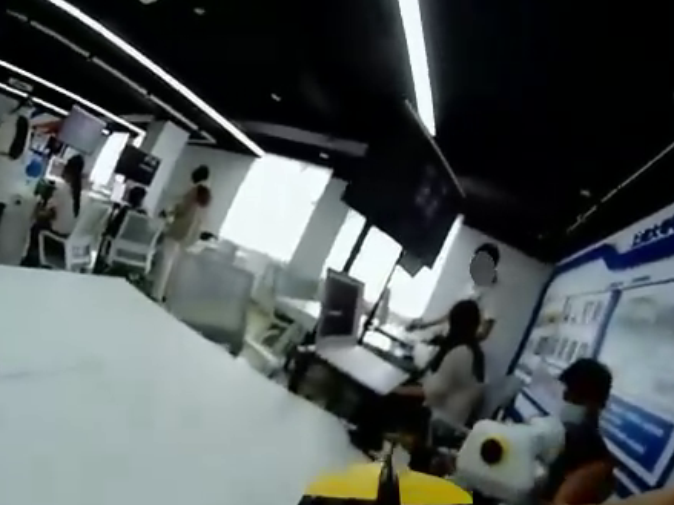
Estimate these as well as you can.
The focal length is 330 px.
1. Along the viewing direction, how far away is pixel (295, 184)?
About 556cm
2. Figure out the depth difference between pixel (267, 143) and the closer pixel (401, 166)
About 462cm
3. How far back from pixel (292, 312) is pixel (544, 326) along the optical axis?
About 84cm
